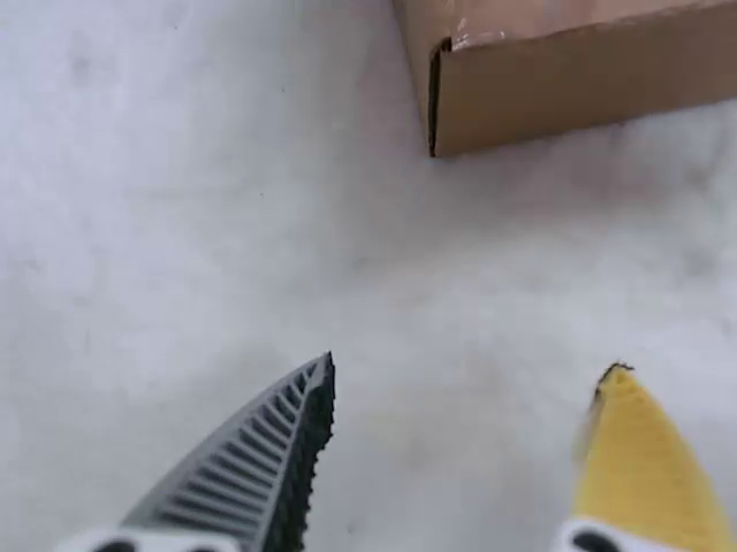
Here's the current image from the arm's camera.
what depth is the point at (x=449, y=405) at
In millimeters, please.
145 mm
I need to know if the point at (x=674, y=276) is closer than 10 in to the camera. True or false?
true
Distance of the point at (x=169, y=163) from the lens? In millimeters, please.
173 mm
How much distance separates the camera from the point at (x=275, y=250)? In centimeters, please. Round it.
16 cm
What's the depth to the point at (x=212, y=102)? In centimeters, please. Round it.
18 cm
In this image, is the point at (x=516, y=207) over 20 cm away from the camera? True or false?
false
